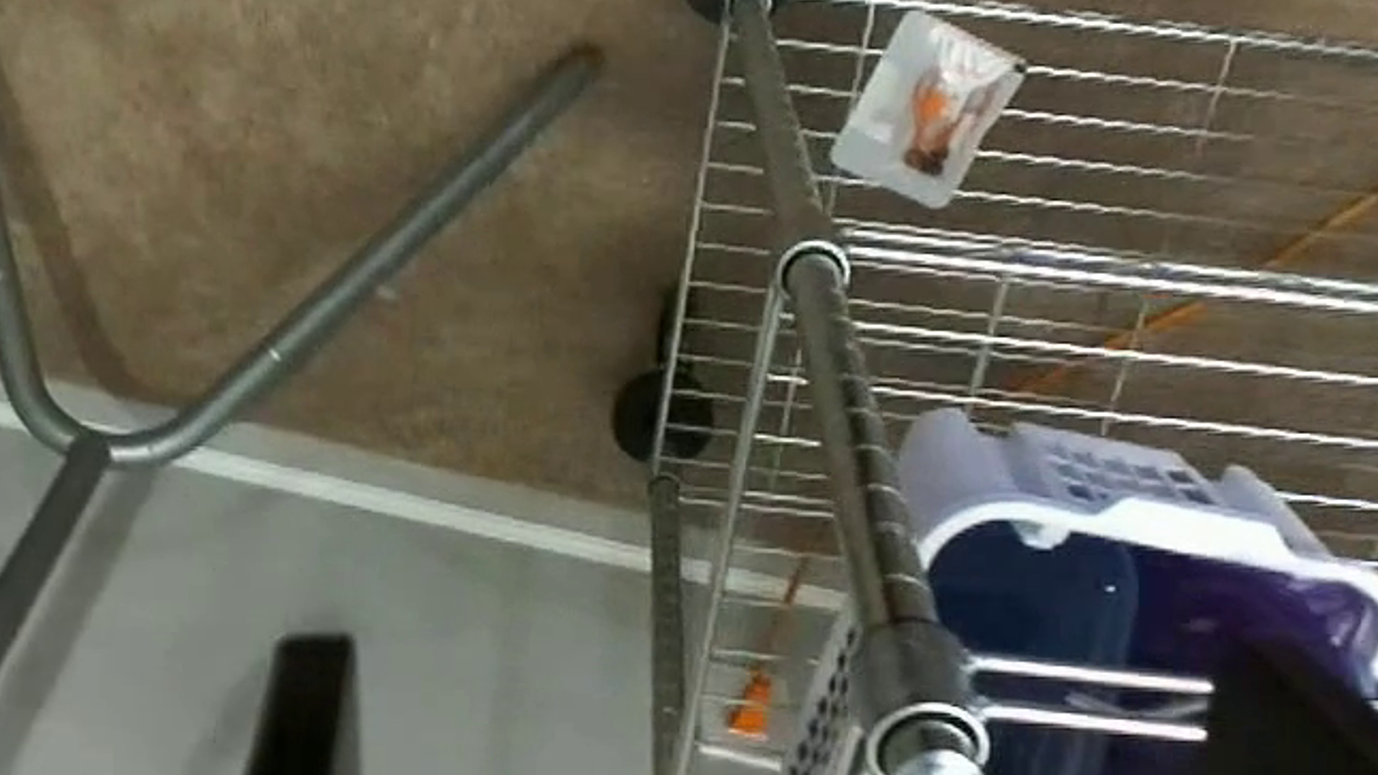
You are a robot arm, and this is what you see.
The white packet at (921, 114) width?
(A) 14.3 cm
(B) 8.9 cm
(B)
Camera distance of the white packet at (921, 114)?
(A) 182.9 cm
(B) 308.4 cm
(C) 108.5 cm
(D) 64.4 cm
(C)
